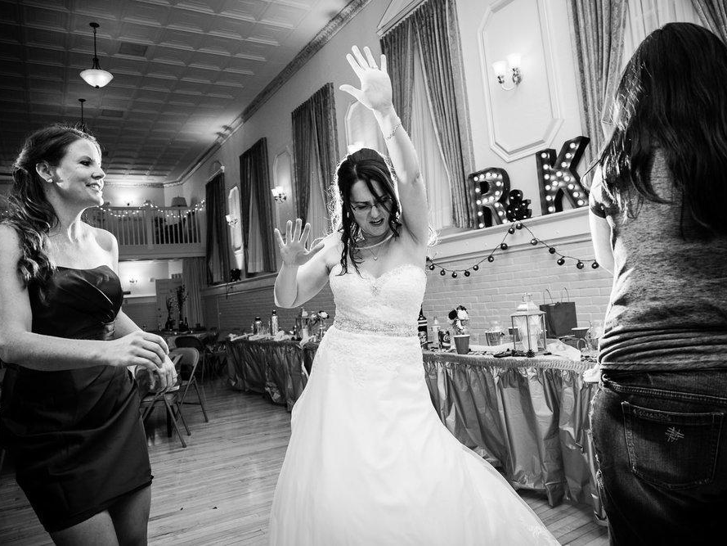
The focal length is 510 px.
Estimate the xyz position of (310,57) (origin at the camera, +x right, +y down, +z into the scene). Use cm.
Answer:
(-91, -370, 884)

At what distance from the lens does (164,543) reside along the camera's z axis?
9.68ft

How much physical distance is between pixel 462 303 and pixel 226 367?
301 inches

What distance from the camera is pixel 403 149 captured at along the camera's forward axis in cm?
164

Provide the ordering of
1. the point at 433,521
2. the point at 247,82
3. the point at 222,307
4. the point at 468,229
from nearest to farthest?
the point at 433,521 < the point at 468,229 < the point at 247,82 < the point at 222,307

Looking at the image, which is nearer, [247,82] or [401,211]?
[401,211]

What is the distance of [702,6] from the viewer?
325 centimetres

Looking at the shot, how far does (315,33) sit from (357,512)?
8401mm

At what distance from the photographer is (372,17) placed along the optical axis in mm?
6988

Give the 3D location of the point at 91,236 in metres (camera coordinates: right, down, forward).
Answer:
(-0.84, -0.11, 1.62)

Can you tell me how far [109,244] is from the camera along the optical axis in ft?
5.58

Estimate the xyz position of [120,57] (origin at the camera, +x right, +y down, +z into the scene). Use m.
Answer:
(-4.11, -3.64, 8.81)

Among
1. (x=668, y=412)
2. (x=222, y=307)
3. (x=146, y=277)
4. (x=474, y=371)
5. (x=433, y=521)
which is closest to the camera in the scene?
(x=668, y=412)

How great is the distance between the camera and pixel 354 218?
173cm

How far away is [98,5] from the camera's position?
24.0 ft

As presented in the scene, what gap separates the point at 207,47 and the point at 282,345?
5408 mm

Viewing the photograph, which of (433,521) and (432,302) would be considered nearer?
(433,521)

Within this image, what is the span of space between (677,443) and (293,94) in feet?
31.1

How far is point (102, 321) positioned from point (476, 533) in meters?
1.18

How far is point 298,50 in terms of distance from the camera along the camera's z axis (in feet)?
29.3

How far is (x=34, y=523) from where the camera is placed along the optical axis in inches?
139

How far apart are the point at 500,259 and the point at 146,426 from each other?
4.62 metres

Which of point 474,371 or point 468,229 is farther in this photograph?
point 468,229
